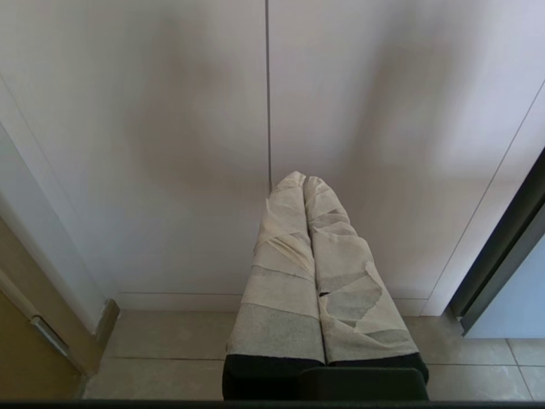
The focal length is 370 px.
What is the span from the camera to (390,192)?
0.79m

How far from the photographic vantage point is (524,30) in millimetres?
566

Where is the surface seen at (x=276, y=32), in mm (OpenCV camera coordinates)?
(5, -261, 563)

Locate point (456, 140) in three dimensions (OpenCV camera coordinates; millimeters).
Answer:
(346, -121, 703)

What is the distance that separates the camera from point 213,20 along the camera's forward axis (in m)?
0.55

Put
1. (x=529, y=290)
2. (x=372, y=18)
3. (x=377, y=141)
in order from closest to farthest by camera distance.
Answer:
1. (x=372, y=18)
2. (x=377, y=141)
3. (x=529, y=290)

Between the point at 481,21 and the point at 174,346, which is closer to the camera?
the point at 481,21

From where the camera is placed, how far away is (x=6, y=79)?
601 mm

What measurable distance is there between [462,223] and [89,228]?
0.86 meters

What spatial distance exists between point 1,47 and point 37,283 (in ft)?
1.43

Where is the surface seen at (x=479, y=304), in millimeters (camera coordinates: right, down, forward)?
(558, 269, 1001)

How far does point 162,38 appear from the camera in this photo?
22.30 inches

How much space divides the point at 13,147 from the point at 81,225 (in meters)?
0.23

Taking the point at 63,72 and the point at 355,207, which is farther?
the point at 355,207

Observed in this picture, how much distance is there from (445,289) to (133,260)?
33.78 inches

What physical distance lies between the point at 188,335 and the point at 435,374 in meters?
0.70

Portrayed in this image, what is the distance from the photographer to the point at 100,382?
38.36 inches

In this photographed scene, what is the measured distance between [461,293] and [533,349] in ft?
0.85

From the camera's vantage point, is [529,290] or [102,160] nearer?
[102,160]

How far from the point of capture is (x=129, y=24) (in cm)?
55.0

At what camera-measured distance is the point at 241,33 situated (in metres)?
0.56

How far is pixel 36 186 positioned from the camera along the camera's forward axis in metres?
0.75

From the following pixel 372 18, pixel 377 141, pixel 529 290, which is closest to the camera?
pixel 372 18
